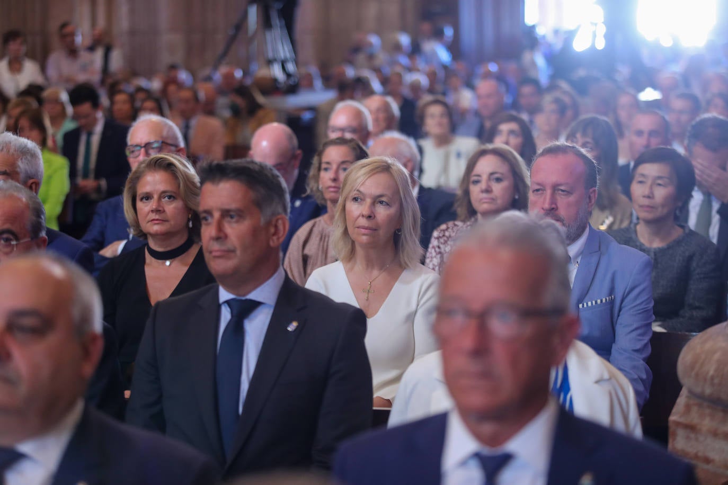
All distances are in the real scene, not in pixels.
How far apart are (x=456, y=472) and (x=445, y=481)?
31 millimetres

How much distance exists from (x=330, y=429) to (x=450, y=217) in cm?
569

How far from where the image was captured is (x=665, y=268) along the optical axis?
28.8ft

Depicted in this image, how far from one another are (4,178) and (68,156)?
6953 millimetres

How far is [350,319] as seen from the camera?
5.26m

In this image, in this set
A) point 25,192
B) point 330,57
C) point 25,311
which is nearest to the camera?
point 25,311

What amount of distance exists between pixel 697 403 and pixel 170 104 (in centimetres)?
1792

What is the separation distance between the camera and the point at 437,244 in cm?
935

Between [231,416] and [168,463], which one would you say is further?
[231,416]

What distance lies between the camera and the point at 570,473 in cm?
338

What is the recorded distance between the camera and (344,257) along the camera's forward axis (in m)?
7.82

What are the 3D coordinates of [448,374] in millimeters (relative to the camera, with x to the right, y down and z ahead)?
(157, 246, 3352)

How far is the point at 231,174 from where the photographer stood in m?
5.36

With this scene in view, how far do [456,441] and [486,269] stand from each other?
349 millimetres

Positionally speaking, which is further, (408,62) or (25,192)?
(408,62)

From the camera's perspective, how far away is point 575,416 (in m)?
3.64

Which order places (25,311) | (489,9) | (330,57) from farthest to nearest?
(489,9) > (330,57) > (25,311)

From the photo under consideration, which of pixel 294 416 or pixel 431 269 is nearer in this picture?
pixel 294 416

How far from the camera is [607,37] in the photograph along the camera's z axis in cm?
2311

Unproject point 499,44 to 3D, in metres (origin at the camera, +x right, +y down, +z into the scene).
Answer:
(3.22, -4.69, 42.72)

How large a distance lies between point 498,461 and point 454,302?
306 mm

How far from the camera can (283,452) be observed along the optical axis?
509 cm

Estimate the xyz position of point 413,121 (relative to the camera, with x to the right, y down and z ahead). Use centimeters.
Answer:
(56, -139, 2077)
